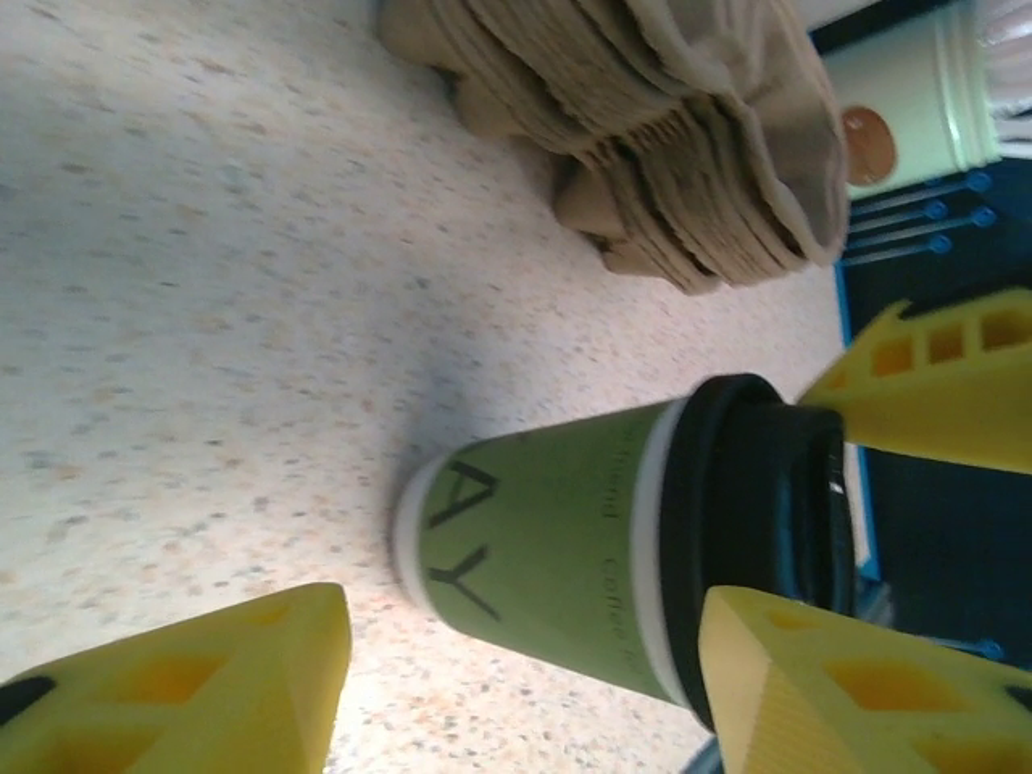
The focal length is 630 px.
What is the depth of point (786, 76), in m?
0.274
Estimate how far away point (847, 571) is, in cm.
16.2
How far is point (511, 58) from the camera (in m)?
0.193
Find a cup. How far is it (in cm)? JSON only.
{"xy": [571, 544], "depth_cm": 15.3}
